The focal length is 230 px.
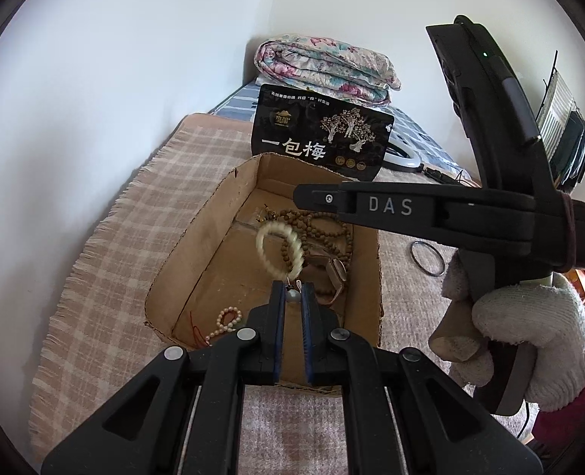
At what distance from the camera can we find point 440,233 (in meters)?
0.062

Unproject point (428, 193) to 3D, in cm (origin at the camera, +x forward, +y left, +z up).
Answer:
(6.2, -4.2, 1.3)

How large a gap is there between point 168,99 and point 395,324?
55.0 cm

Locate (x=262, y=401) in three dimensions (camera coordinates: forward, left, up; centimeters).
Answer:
(16.3, 2.5, -14.0)

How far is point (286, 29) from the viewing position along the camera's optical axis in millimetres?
1044

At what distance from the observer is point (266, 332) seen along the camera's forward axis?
0.272 ft

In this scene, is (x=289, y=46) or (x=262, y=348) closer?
(x=262, y=348)

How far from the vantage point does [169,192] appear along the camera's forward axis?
0.306 m

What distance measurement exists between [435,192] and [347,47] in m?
1.175

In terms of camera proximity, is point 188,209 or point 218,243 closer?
point 218,243

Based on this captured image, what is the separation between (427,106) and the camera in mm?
1364

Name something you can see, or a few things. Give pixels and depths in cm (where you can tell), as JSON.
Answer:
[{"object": "cardboard box", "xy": [184, 252], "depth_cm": 18.9}, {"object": "folded floral quilt", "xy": [325, 73], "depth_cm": 92.3}, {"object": "black snack bag", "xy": [321, 142], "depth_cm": 37.6}, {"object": "small pale bead bracelet", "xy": [226, 324]}, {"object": "thin dark bangle", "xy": [427, 257]}, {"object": "small silver pearl-like earring", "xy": [291, 296]}]

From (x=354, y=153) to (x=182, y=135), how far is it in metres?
0.352

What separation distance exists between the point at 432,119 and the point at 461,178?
1198 millimetres

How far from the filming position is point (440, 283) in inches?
11.41

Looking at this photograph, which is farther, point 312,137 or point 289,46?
point 289,46

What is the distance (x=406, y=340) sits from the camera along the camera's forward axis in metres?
0.223

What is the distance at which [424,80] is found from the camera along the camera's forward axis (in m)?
1.214
